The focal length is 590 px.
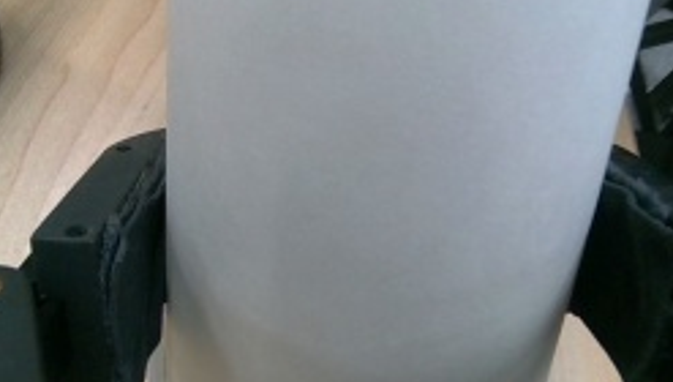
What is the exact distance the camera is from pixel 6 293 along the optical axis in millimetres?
66

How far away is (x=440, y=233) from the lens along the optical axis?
0.220ft

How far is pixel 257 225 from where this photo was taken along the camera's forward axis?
70mm

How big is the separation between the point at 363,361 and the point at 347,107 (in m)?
0.03

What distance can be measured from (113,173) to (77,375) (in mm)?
28

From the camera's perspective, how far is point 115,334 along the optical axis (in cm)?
7.4

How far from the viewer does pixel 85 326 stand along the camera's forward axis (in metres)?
0.07

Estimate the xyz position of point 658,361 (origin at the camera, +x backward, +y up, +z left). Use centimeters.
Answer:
(-8.0, -2.2, -4.1)

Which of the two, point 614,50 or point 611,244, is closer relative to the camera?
point 614,50

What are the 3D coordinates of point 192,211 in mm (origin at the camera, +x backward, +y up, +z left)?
(-76, -3, 19)

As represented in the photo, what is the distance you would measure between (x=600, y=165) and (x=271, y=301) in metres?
0.04

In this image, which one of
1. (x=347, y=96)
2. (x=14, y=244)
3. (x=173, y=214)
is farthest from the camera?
(x=14, y=244)

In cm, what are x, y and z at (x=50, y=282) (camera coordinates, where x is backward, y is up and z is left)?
(-7.0, -1.1, 3.5)

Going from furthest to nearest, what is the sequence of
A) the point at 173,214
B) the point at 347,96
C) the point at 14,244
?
the point at 14,244 → the point at 173,214 → the point at 347,96

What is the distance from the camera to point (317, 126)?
0.06 metres

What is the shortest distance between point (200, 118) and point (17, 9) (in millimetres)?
207

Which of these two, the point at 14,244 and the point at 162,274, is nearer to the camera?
the point at 162,274

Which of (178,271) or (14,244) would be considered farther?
(14,244)

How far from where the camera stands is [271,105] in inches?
2.48

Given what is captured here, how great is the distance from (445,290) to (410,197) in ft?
0.04

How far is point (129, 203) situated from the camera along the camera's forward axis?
0.08 meters

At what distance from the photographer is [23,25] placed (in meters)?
0.23

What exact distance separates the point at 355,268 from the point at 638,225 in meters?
0.04
